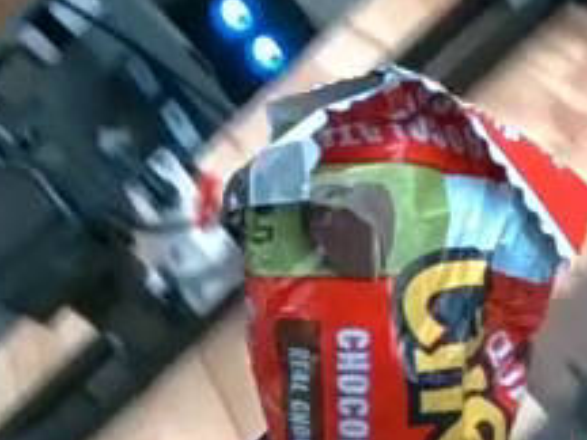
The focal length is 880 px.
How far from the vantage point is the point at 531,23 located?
60.8 centimetres

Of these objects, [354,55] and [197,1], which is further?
[197,1]

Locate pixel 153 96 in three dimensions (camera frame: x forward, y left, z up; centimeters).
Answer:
(225.4, 35.0, 30.5)

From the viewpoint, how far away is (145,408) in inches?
24.19

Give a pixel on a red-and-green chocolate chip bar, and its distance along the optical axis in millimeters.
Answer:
(389, 389), 68 millimeters

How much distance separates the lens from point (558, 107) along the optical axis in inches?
21.82

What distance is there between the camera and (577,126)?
0.54 metres

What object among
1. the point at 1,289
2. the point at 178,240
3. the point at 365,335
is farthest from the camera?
the point at 178,240

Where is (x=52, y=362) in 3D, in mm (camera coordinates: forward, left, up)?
(698, 191, -114)

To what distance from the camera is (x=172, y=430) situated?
0.58m

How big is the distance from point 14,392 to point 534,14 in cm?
48.7

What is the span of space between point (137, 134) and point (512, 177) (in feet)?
7.11

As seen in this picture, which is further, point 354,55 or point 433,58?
point 354,55

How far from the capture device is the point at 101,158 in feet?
7.37

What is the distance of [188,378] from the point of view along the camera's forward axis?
60.5 cm

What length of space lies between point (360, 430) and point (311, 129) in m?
0.02

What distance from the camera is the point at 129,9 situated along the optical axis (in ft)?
5.16
